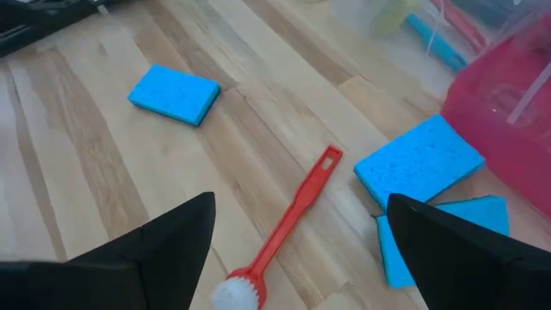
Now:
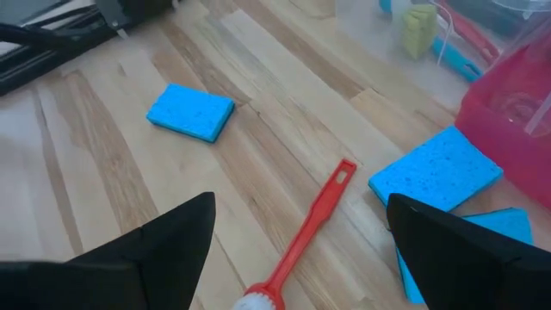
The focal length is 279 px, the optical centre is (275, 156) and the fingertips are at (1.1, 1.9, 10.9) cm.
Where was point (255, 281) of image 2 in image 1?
[237, 266]
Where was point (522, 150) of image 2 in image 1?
[503, 139]
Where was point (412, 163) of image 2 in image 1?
[397, 150]
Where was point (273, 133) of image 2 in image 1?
[258, 117]
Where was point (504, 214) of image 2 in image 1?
[484, 202]
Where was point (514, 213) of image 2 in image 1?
[493, 200]
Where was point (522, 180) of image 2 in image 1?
[502, 168]
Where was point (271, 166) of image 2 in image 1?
[256, 151]
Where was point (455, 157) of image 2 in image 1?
[440, 145]
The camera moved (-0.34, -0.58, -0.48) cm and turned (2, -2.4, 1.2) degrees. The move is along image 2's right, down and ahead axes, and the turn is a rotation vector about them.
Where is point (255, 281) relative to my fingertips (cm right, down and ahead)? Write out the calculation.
Match in image 1: (237, 266)
Lens distortion: small
Corrected for the turn = (237, 266) rotated by (-2, 2.4, -1.2) degrees = (251, 278)
Disparity in x = 251 - 255 = -4 px, too small to triangulate
Depth by eye ≈ 27.1 cm
Right of the camera ≈ -2.0 cm
Down from the camera ≈ 12.3 cm
Offset = (right, down, depth) - fingertips = (-2.0, 12.3, 27.1) - (1.1, 1.9, 10.9) = (-3.1, 10.4, 16.2) cm
If I closed now, would that point be between the fingertips? no
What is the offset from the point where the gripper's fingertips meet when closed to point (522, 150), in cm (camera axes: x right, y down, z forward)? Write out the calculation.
Match in image 1: (503, 139)
Lens distortion: small
Corrected for the turn = (503, 139) rotated by (-2, 2.4, -1.2) degrees = (522, 143)
Disparity in y = 143 - 150 = -7 px, too small to triangulate
Depth by eye ≈ 24.2 cm
Right of the camera ≈ 21.7 cm
Down from the camera ≈ -0.5 cm
Offset = (right, down, depth) - fingertips = (21.7, -0.5, 24.2) - (1.1, 1.9, 10.9) = (20.6, -2.4, 13.3) cm
If I closed now, would that point be between the fingertips? no
